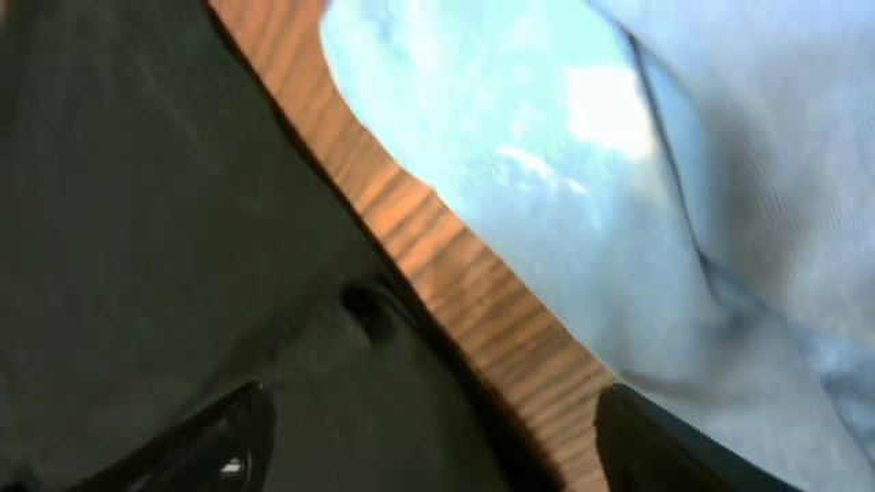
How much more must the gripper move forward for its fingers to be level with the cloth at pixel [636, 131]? 0.016 meters
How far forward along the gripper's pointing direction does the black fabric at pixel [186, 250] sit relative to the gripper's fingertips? 0.112 meters
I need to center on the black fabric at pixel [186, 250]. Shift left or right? Left
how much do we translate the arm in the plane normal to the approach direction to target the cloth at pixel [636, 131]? Right: 0.040 meters and up: 0.055 meters
